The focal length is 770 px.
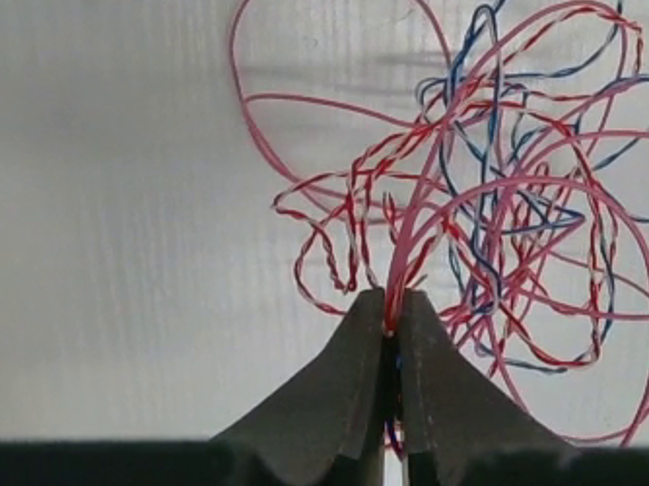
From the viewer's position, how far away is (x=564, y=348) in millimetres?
260

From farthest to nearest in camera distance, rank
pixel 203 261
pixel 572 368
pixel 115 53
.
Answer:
1. pixel 572 368
2. pixel 203 261
3. pixel 115 53

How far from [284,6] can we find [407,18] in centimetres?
3.5

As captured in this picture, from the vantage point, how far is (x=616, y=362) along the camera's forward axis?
0.867ft

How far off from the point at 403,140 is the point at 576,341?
0.097 meters

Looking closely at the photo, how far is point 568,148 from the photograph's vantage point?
23.5cm

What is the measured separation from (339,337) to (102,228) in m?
0.131

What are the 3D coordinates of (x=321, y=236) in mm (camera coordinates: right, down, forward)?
(-2, -2, 235)

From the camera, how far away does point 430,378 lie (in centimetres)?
9.5

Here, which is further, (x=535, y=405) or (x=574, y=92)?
(x=535, y=405)

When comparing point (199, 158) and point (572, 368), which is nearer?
point (199, 158)

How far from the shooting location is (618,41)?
22.7 cm

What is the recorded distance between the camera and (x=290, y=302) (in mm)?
241

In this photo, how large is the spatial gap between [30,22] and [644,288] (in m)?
0.210

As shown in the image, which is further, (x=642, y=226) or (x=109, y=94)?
(x=642, y=226)

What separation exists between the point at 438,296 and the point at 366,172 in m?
0.045

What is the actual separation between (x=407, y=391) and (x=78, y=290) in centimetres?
16.0

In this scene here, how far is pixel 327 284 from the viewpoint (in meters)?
0.240

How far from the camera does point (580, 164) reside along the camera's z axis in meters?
0.237

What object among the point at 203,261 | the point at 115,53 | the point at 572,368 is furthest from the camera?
the point at 572,368

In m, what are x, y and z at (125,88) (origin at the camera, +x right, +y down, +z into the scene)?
(-0.056, -0.043, 0.214)

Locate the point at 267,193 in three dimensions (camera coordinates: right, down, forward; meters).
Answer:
(-0.018, -0.014, 0.229)

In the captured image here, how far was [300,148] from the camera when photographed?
226mm
